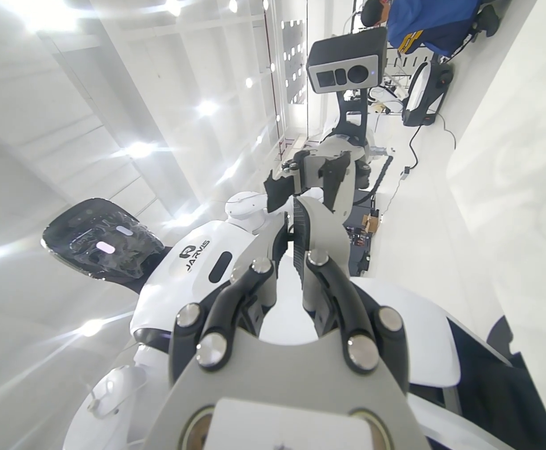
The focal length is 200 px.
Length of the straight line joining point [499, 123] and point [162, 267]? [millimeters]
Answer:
731 mm.
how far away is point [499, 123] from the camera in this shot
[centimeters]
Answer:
32.9 cm.
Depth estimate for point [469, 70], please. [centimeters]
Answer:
159.0 cm.
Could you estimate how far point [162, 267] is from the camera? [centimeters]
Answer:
44.6 cm.
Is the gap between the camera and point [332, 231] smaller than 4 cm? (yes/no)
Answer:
No.
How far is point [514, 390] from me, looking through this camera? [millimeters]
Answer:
442 mm.
